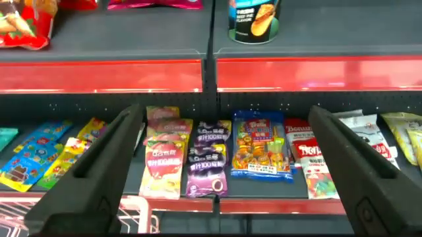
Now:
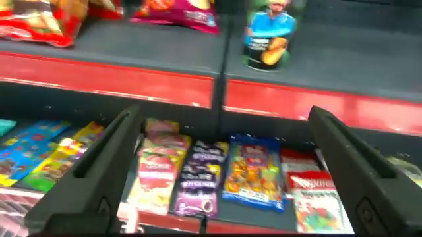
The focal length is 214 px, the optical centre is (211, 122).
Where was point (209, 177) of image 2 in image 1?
[215, 157]
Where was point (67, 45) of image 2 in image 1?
[43, 46]
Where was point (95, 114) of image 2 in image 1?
[93, 110]
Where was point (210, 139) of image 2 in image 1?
[213, 119]
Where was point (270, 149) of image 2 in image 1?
[273, 121]
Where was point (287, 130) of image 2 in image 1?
[288, 99]
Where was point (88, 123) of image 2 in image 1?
[89, 120]
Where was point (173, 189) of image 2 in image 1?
[181, 173]
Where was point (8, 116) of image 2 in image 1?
[10, 123]
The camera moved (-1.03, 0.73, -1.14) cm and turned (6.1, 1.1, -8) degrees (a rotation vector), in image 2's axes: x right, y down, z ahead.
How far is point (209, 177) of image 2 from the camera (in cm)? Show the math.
Match in image 1: (215, 157)
Lens distortion: small
With the camera's turn undone = (215, 157) rotated by (-6.1, -1.1, 8) degrees = (204, 181)
Shift in x = 204 − 209 = -5 px, too small to triangulate
Depth ≈ 61.0 cm
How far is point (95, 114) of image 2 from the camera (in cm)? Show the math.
Match in image 1: (93, 110)
Lens distortion: small
With the camera's turn undone = (93, 110) rotated by (-6.1, -1.1, 8) degrees = (89, 116)
Shift in x = 89 − 95 = -6 px, too small to triangulate
Depth ≈ 73.5 cm
